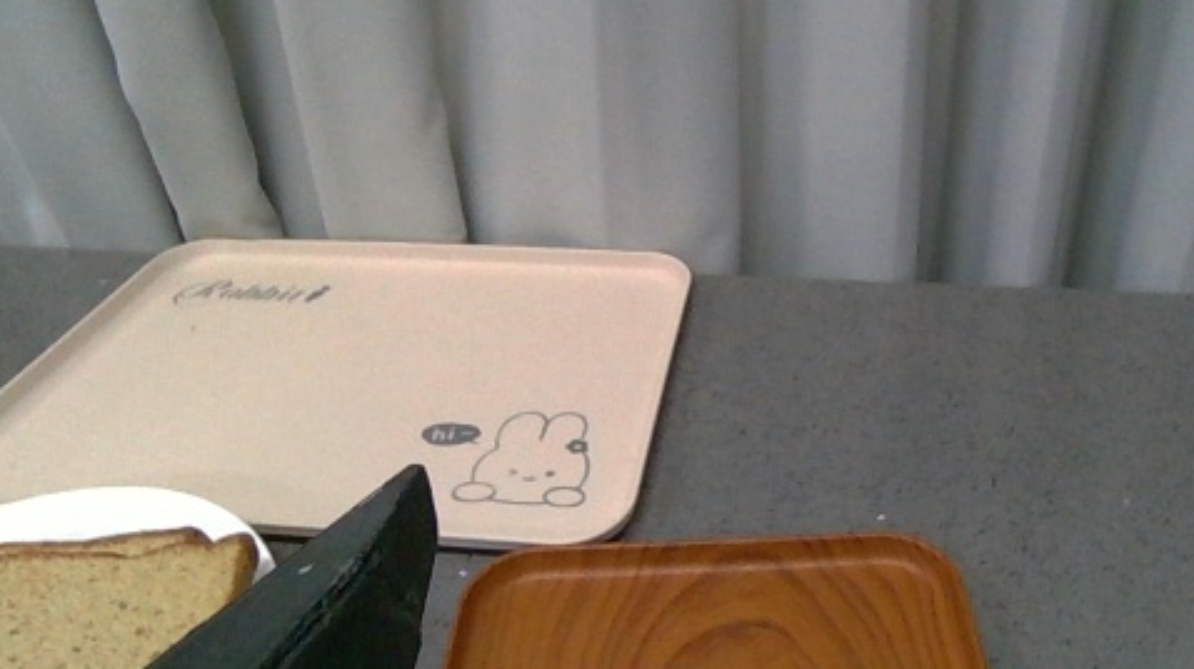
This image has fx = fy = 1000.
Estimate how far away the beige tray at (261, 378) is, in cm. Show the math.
True size ≈ 37.2 cm
Edges: (16, 377), (657, 403)
Size in the image = sqrt((657 - 16)^2 + (403 - 377)^2) = 642 px
Distance from the camera = focal length * true size / size in the image = 1000 * 37.2 / 642 = 57.9 cm
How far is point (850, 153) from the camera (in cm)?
63.3
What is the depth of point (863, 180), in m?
0.641
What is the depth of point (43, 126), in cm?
65.4
